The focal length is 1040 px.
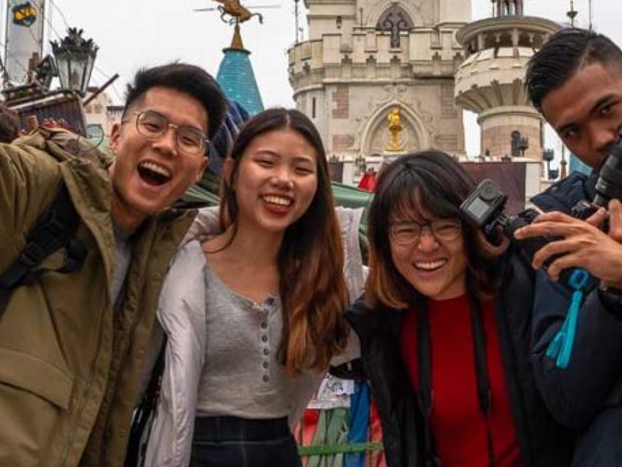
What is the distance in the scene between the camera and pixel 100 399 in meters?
2.38

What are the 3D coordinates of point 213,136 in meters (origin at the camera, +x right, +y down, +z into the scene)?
(-0.25, -0.25, 2.77)

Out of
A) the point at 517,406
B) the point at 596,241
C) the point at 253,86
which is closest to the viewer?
the point at 596,241

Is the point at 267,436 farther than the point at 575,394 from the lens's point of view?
Yes

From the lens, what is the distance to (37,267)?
2.38 metres

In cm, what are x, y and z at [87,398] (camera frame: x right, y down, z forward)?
(-50, 37, 237)

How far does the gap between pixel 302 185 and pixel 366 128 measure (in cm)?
4892

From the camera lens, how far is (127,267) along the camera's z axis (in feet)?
8.58

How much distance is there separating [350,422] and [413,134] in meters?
47.9

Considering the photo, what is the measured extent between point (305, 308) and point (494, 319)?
0.48 metres

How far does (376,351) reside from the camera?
8.45ft

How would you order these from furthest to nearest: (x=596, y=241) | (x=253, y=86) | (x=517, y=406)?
(x=253, y=86) → (x=517, y=406) → (x=596, y=241)

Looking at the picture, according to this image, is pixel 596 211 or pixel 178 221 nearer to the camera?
pixel 596 211

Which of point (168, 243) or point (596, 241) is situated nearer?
point (596, 241)

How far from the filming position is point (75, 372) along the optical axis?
2377 mm

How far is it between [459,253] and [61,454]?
101 centimetres

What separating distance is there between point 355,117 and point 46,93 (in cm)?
4760

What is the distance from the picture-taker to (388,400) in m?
2.54

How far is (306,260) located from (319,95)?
5090 centimetres

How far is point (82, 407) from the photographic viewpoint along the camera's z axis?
2.35 metres

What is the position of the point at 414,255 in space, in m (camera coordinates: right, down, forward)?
(0.25, 0.05, 2.49)

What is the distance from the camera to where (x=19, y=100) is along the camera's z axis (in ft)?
15.0

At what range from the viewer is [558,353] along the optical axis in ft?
7.14
